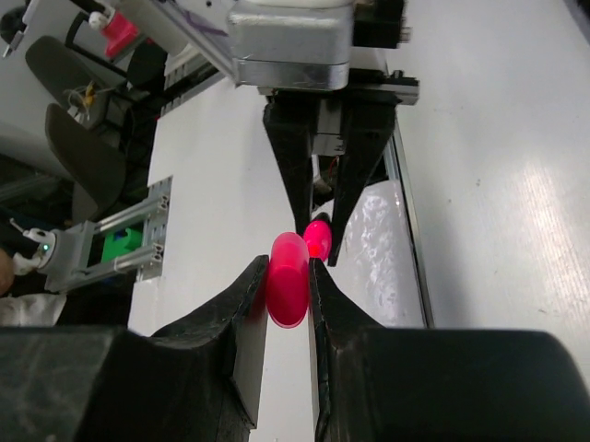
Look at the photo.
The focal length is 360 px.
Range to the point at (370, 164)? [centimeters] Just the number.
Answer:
20.0
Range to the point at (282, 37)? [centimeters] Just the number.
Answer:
11.8
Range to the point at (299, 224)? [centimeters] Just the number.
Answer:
23.4
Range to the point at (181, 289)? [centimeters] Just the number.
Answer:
68.4
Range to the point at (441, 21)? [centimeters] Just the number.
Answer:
56.9
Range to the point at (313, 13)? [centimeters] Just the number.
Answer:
11.4
